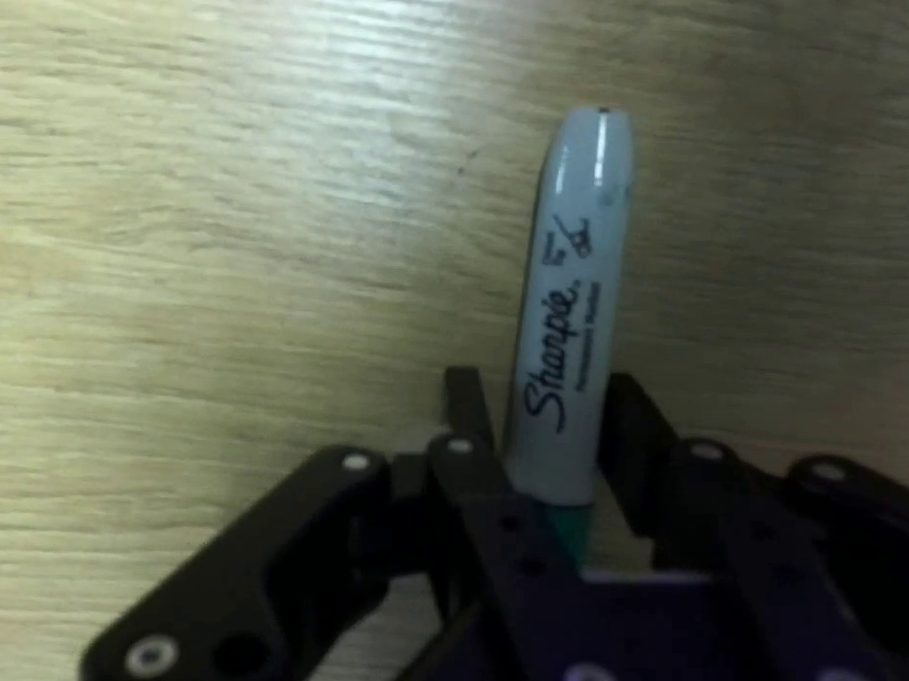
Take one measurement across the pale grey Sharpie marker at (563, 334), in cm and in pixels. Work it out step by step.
Physical size ≈ 2.1 cm
Opposite edges: (518, 329), (612, 340)
Apparent size = √((612 - 518)² + (340 - 329)²) = 95 px
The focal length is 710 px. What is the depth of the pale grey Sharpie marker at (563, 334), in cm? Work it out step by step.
Depth = focal length · physical size / apparent size = 710 · 2.1 / 95 = 15.7 cm
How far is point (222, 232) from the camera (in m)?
0.170
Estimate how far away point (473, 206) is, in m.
0.170
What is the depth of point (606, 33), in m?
0.163
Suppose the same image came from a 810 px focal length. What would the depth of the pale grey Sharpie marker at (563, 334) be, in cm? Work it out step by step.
Depth = focal length · physical size / apparent size = 810 · 2.1 / 95 = 17.9 cm
